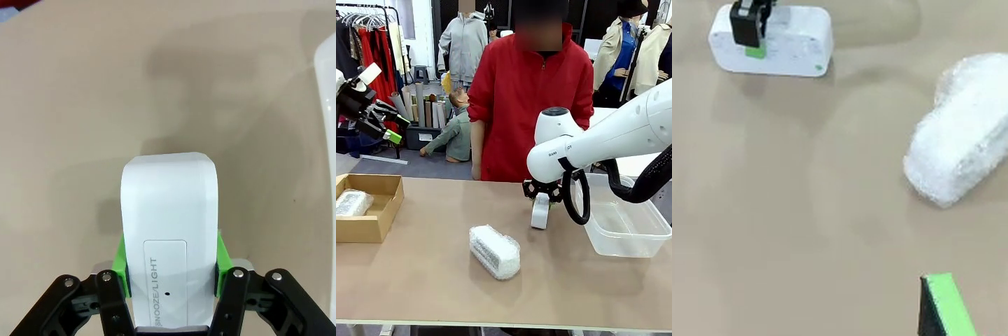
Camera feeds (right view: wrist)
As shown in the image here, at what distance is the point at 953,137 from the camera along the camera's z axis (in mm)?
453

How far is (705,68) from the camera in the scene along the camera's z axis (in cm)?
62.8

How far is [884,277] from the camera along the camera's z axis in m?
0.47

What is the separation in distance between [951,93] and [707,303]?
0.30m

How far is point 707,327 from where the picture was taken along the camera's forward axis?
17.67 inches

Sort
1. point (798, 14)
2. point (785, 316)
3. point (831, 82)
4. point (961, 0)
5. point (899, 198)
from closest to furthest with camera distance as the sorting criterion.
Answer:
point (785, 316) < point (899, 198) < point (798, 14) < point (831, 82) < point (961, 0)

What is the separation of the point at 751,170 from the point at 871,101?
0.506 ft

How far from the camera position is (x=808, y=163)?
1.773 feet

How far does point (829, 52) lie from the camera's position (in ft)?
1.95

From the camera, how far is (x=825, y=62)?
0.59 metres

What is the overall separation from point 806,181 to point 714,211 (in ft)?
0.32

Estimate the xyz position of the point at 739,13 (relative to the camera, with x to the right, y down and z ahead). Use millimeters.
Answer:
(-95, -148, 481)

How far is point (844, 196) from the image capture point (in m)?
0.52

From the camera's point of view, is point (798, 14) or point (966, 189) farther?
point (798, 14)

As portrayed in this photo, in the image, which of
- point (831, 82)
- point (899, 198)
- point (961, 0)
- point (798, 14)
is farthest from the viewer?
point (961, 0)

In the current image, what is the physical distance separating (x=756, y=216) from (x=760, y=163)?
0.06 m

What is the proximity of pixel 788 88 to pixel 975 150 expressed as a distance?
24.6 cm

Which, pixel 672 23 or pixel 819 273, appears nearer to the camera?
pixel 819 273

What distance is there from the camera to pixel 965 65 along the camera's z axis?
19.99 inches

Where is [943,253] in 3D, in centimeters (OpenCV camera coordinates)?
(9.7, 7.9, 47.9)

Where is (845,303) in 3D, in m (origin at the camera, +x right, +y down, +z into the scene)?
(0.007, 0.121, 0.458)

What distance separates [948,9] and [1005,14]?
0.08 m

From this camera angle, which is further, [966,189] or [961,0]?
[961,0]
